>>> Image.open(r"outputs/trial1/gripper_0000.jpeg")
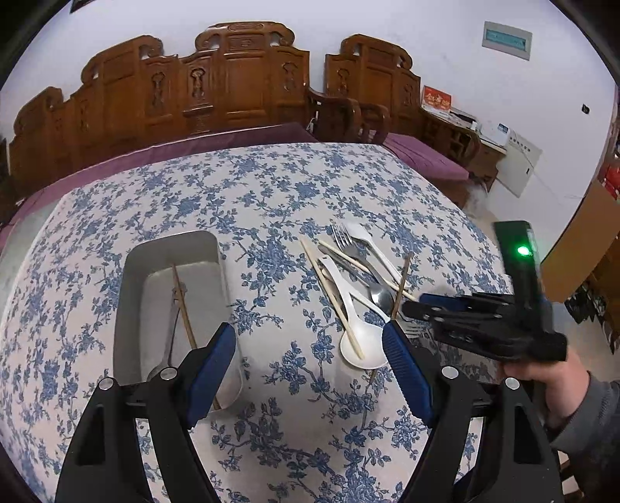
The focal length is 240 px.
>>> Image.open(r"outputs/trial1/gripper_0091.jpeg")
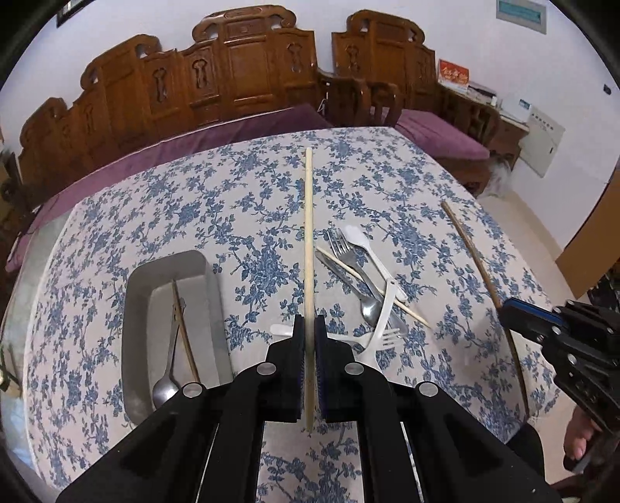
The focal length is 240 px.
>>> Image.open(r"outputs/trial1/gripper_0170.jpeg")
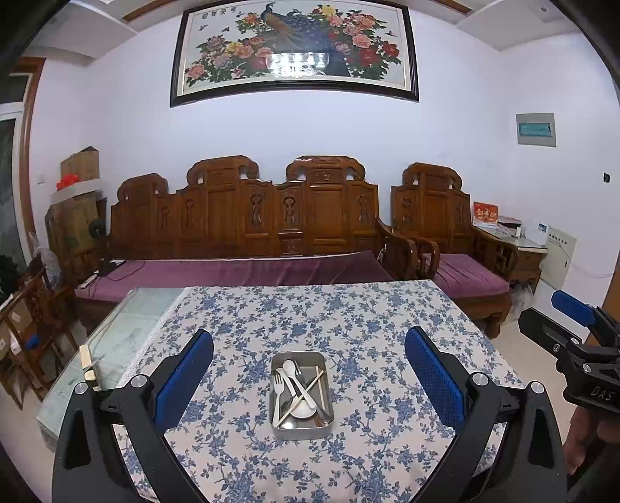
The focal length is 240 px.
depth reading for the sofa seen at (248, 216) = 151 cm
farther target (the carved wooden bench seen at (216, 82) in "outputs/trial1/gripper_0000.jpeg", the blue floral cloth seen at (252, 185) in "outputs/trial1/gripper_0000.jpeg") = the carved wooden bench
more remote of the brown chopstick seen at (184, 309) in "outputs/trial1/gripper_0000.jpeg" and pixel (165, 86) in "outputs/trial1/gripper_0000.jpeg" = pixel (165, 86) in "outputs/trial1/gripper_0000.jpeg"
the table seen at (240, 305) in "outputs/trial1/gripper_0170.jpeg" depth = 81 cm
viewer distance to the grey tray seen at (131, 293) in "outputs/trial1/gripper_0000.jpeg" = 22 cm
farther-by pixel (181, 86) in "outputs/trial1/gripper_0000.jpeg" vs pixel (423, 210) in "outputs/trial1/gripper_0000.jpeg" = 36 cm
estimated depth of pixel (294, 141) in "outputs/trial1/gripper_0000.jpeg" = 95 cm
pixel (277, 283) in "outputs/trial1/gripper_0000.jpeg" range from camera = 29 cm
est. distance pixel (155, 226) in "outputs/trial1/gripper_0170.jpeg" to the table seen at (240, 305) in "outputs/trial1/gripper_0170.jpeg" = 120 cm
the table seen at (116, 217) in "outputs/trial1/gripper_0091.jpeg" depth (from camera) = 41 cm
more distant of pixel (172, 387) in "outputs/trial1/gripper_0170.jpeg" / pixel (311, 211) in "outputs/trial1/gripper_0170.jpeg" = pixel (311, 211) in "outputs/trial1/gripper_0170.jpeg"
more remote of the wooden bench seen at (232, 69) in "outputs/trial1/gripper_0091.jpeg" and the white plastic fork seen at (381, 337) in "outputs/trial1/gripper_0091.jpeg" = the wooden bench
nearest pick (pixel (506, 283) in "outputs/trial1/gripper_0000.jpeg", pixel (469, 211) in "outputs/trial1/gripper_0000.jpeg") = pixel (506, 283) in "outputs/trial1/gripper_0000.jpeg"
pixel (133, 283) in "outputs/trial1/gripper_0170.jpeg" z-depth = 117 cm
